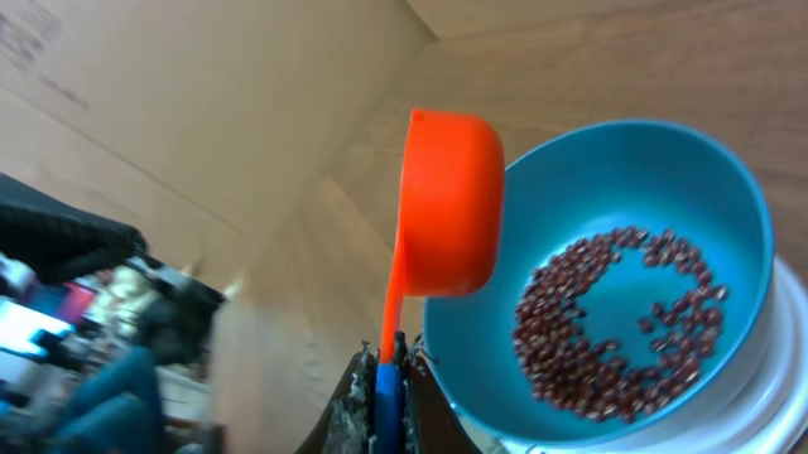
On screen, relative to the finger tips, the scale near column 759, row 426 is lower.
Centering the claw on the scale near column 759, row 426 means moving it 14.7 cm to the right and 7.4 cm down.
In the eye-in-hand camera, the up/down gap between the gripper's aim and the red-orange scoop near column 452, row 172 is 3.8 cm up.
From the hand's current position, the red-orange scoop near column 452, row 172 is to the right.
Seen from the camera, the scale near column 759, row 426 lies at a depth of 16.8 cm.
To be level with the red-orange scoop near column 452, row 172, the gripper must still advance 3.6 cm.
